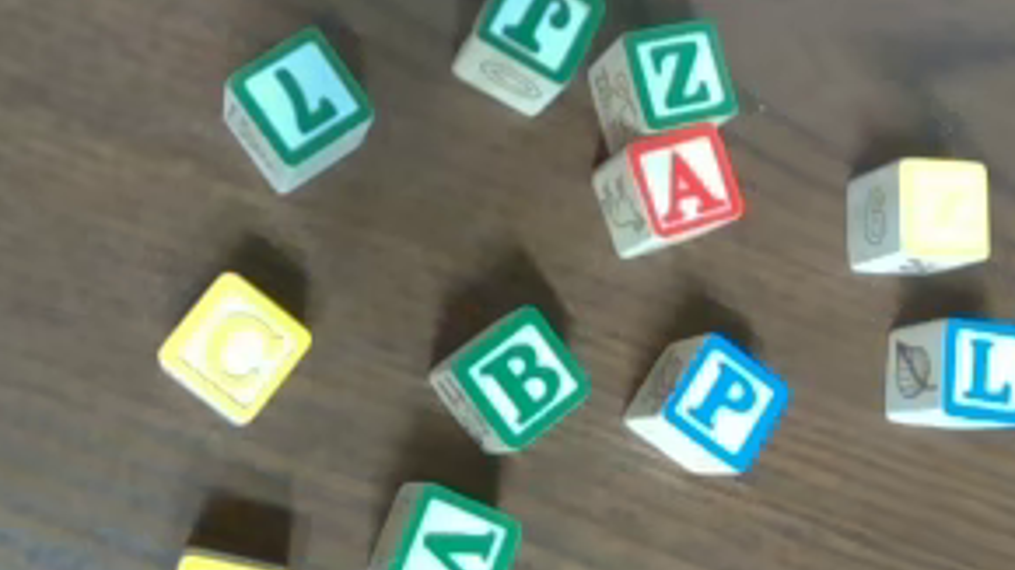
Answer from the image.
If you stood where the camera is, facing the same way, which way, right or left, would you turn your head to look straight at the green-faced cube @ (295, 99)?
left
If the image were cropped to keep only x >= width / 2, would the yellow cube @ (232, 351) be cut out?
yes
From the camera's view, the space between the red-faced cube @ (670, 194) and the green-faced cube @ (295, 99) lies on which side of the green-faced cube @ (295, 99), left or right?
right
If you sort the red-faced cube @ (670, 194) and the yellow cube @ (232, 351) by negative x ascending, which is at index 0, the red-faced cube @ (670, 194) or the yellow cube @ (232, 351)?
the red-faced cube
